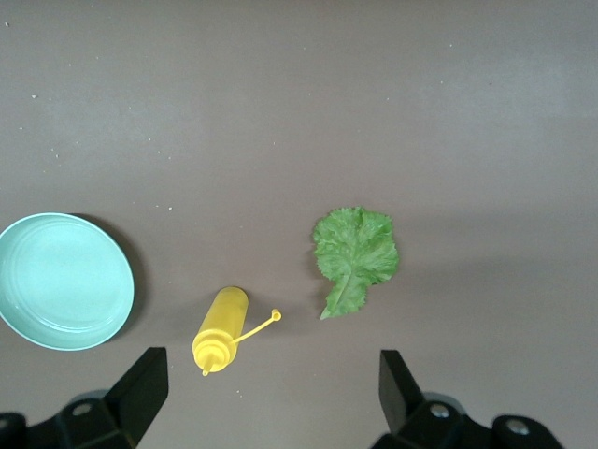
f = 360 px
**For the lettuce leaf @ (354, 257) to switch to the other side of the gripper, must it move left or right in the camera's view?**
left

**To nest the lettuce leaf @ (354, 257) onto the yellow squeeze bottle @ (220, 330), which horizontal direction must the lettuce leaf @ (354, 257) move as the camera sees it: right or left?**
left

